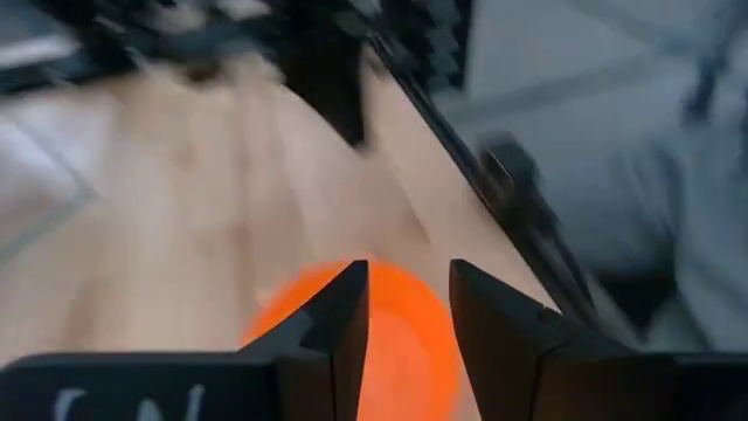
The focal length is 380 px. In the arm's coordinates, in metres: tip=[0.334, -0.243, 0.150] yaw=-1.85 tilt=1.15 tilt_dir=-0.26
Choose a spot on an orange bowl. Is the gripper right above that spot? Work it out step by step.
Orange bowl: pixel (411, 366)
Where the gripper would land: below the image
Error right in the image ≈ 0.003 m
Error up in the image ≈ 0.037 m
Image right, in the arm's axes = (cos(yaw), sin(yaw)) = (cos(-1.85), sin(-1.85)) = (-0.276, -0.961)
Image up, in the arm's axes = (-sin(yaw), cos(yaw)) = (0.961, -0.276)
Move = error right * image right + error up * image up = 0.003 * (-0.276, -0.961) + 0.037 * (0.961, -0.276) = (0.035, -0.013) m
Goal = tip + move = (0.334, -0.243) + (0.035, -0.013) = (0.369, -0.256) m
Distance to move = sqrt(0.035^2 + (-0.013)^2) = 0.037 m
Lined up (within 0.02 m)? 0.037 >= 0.02, so no
